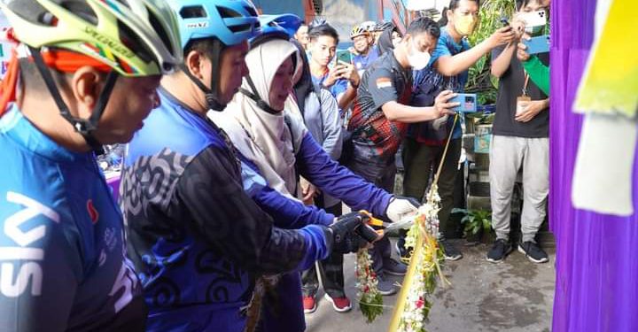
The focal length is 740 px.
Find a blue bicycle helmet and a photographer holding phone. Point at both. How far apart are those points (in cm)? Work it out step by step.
Blue bicycle helmet: pixel (276, 27), depth ≈ 243.9 cm
Photographer holding phone: pixel (391, 124), depth ≈ 384.2 cm
Offset in the image plane ≈ 56.8 cm
Depth offset = 384.2 - 243.9 = 140.3 cm
Straight-line distance = √(offset in the image plane² + depth offset²) = √(56.8² + 140.3²) = 151.4 cm
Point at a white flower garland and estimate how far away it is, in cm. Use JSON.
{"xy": [368, 287], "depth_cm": 286.6}
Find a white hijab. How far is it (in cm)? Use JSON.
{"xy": [262, 121], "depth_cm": 244.8}
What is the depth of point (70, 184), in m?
1.60
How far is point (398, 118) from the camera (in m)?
3.77
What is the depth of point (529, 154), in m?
4.15
